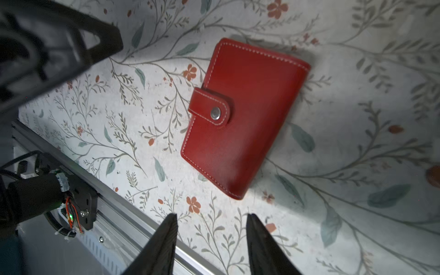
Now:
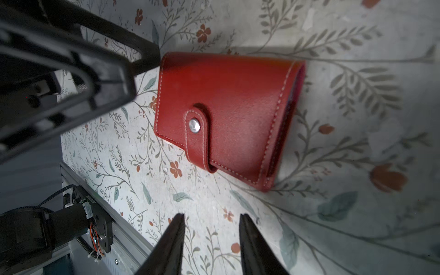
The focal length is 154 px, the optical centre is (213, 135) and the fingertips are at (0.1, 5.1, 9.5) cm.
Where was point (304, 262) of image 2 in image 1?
[343, 240]
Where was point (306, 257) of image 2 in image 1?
[346, 236]
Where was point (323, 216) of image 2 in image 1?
[372, 203]
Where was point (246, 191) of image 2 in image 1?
[295, 177]
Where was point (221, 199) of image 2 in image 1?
[263, 182]
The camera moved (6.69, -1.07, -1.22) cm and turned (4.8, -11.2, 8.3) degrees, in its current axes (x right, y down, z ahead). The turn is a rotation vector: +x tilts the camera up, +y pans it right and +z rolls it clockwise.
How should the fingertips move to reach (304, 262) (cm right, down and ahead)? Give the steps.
Same point in image 1: (343, 240)
Lens distortion: small
Corrected for the turn = (343, 240) rotated by (-4.8, 11.2, -8.3) degrees = (440, 260)
Shift in x = 440 - 304 = 136 px
Pixels from centre = 440 - 213 = 227 px
Depth = (focal length * move right - pixels from centre * move ahead) / shift = (154 * 6.69 - 227 * (-1.22)) / 136 = (1030.26 - (-276.94)) / 136 = 1307.2 / 136 = 9.6 cm
Right of the camera: about 5.7 cm
Down from the camera: about 7.4 cm
Offset = (right, down, depth) - fingertips = (5.7, 7.4, 9.6) - (0.1, 5.1, 9.5) = (5.6, 2.3, 0.1) cm
Would the fingertips close on that exact spot? no
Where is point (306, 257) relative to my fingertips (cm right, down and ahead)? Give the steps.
Same point in image 1: (346, 236)
Lens distortion: small
Corrected for the turn = (346, 236) rotated by (-4.8, 11.2, -8.3) degrees = (444, 255)
Shift in x = 444 - 306 = 138 px
Pixels from centre = 444 - 213 = 231 px
Depth = (focal length * move right - pixels from centre * move ahead) / shift = (154 * 6.69 - 231 * (-1.22)) / 138 = (1030.26 - (-281.82)) / 138 = 1312.08 / 138 = 9.5 cm
Right of the camera: about 5.7 cm
Down from the camera: about 7.0 cm
Offset = (right, down, depth) - fingertips = (5.7, 7.0, 9.5) - (0.1, 5.1, 9.5) = (5.6, 1.9, 0.0) cm
Would the fingertips close on that exact spot? no
